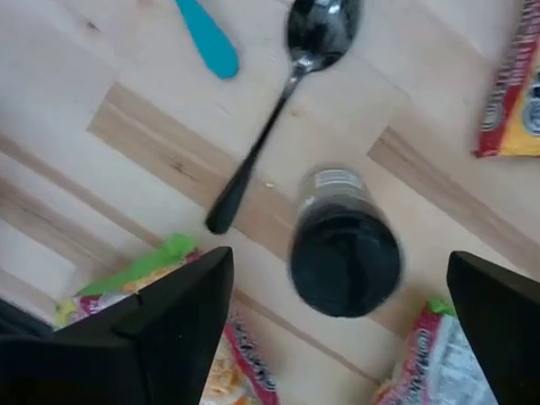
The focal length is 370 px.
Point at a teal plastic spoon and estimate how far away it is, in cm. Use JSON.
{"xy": [205, 38], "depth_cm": 20.9}
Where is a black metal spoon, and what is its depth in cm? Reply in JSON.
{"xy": [284, 97], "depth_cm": 22.3}
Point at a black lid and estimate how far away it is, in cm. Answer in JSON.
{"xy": [343, 248], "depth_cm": 13.6}
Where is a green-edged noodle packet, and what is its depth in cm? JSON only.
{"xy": [156, 263], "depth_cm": 22.3}
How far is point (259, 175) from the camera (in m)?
0.237
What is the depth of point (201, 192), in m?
0.240
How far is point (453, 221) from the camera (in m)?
0.244
